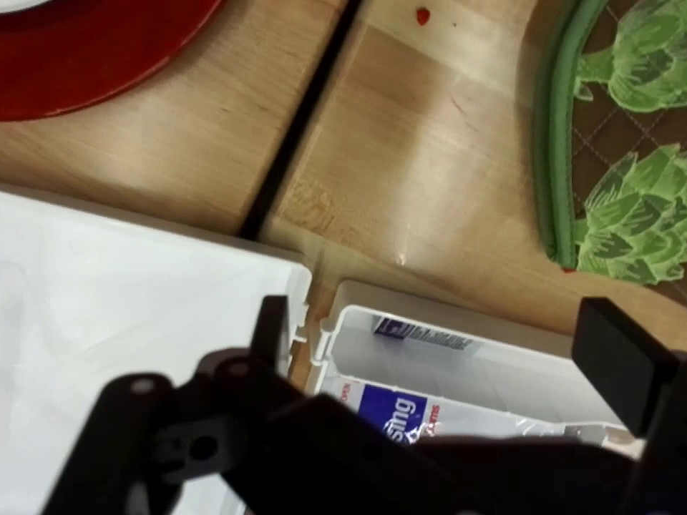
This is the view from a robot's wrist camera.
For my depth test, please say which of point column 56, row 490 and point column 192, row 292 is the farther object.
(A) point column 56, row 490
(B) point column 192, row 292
(B)
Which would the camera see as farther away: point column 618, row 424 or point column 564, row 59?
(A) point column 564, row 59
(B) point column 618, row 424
(B)
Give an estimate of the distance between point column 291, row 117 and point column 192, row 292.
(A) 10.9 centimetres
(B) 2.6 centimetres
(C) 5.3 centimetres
(A)
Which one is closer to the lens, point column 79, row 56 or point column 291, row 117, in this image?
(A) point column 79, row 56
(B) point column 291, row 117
(A)
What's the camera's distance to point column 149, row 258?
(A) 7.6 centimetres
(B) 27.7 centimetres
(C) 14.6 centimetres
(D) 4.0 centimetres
(B)
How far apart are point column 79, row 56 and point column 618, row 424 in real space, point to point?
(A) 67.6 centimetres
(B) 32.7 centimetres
(B)
